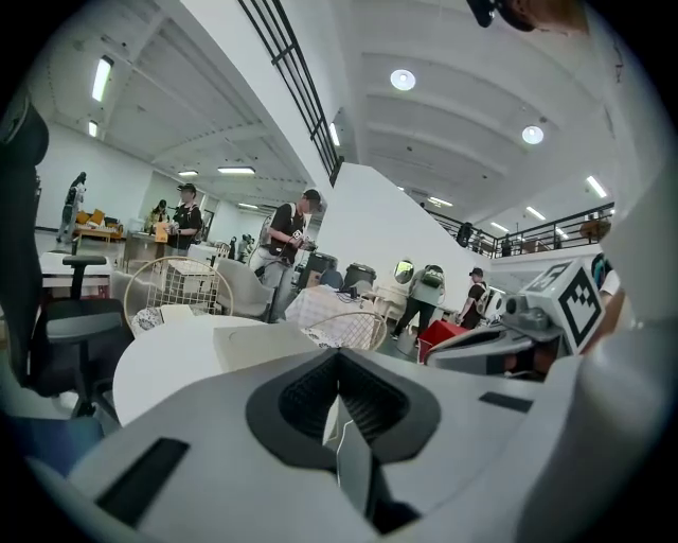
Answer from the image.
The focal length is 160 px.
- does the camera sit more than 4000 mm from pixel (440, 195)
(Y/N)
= Y
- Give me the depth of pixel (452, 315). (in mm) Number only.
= 2807
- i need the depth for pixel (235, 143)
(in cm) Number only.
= 229.0
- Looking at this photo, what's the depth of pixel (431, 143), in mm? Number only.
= 3861
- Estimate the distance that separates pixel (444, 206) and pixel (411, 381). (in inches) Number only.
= 348.1
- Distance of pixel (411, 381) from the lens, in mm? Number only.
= 60
